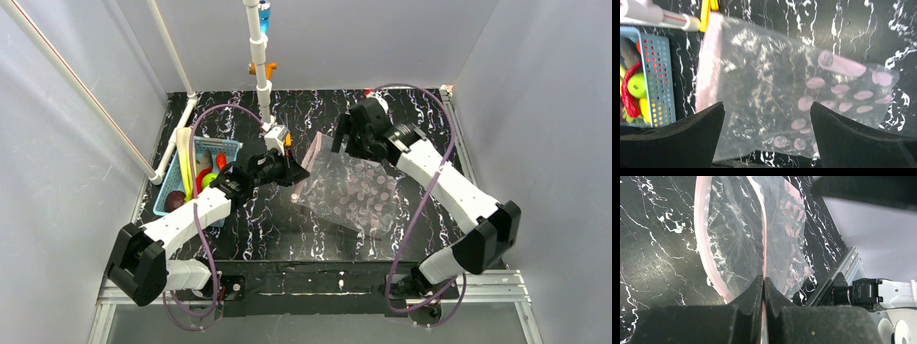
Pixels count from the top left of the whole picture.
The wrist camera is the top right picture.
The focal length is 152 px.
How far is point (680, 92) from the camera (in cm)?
45.5
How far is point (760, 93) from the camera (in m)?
0.380
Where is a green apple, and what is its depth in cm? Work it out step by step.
Location: (636, 85)
Edges: (635, 74), (637, 98)
Apparent size = sqrt((637 - 635)**2 + (98 - 74)**2) = 24 px
Actual size ~ 6.7 cm
Depth = focal length * actual size / apparent size = 152 * 6.7 / 24 = 42.4 cm
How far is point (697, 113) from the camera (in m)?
0.107
